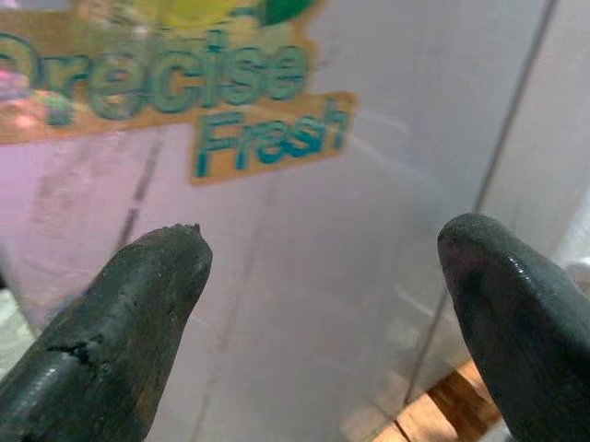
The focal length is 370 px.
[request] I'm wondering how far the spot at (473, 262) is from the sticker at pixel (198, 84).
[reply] Approx. 0.142 meters.
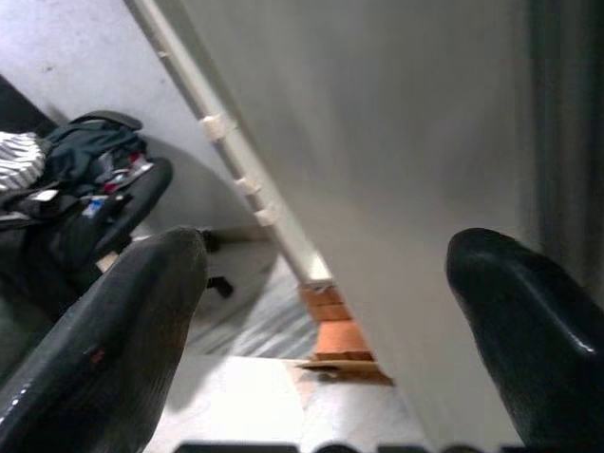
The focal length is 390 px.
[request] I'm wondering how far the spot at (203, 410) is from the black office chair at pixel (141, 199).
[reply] Approx. 0.599 meters.
